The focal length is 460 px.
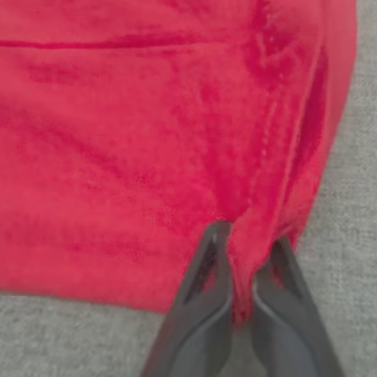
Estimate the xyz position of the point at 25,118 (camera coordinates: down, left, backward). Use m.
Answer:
(-0.018, 0.041, -0.121)

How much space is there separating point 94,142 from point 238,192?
0.126ft

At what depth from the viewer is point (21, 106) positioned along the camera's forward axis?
123mm

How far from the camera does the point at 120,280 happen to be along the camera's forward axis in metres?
0.101

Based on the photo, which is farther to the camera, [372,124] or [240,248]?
[372,124]

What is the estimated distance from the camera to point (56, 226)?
108 mm

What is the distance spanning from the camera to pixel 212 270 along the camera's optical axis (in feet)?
0.292

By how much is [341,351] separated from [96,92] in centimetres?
8.6

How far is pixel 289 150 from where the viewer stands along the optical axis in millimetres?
103

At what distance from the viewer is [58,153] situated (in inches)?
4.61

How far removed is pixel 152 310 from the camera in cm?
9.8

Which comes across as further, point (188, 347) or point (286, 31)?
point (286, 31)

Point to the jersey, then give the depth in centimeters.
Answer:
(13, 127), 12.1 centimeters

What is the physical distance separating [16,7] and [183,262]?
0.092 m

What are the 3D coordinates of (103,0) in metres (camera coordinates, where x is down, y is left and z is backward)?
(-0.054, 0.024, -0.137)

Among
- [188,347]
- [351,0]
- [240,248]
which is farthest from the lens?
[351,0]

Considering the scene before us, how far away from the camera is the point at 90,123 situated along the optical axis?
0.392ft

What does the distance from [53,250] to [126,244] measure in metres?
0.016
